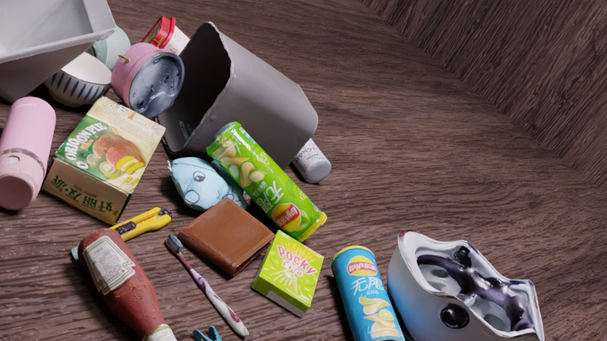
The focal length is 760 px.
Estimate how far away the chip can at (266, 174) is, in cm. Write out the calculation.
Edge pixels: (217, 133), (313, 233)
Actual span across the view: about 22.2 cm
Apparent span = sqrt((313 - 217)^2 + (233 - 133)^2) = 139 px
Depth = focal length * actual span / apparent span = 760 * 22.2 / 139 = 121.4 cm
